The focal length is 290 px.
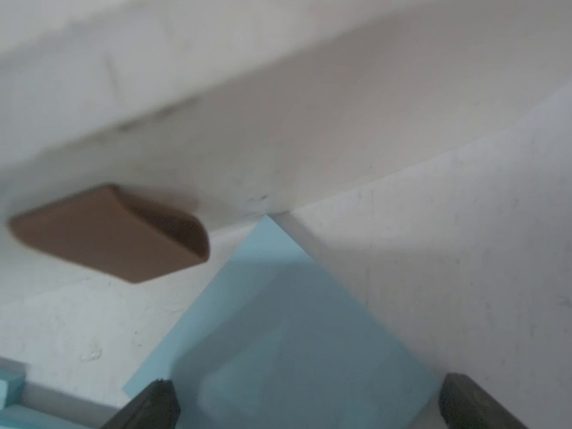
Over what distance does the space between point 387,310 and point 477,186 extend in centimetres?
5.1

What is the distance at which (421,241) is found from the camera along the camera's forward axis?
10.1 cm

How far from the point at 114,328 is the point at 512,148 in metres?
0.156

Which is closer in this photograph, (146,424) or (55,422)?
(146,424)

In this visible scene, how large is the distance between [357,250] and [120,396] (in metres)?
0.100

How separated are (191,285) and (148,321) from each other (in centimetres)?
2.0

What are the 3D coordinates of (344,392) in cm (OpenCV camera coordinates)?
(1.9, 5.5, 9.4)

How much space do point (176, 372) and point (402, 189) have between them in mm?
100

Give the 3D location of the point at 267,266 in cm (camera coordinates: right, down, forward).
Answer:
(-0.6, 1.7, 9.9)

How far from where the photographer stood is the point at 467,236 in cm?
10.0

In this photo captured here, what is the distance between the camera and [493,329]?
96 millimetres

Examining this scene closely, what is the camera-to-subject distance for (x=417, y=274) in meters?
0.100

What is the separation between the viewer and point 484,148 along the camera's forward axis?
4.06 inches

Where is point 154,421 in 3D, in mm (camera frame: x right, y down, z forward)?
(-39, 57, 83)

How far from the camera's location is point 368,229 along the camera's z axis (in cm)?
10.3

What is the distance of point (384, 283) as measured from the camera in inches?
3.94

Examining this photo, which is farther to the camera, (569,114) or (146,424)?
(569,114)

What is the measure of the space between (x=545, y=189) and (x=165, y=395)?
0.464 feet

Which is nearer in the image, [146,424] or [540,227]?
[146,424]

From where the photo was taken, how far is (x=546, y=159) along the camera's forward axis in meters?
0.101

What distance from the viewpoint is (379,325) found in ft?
0.314
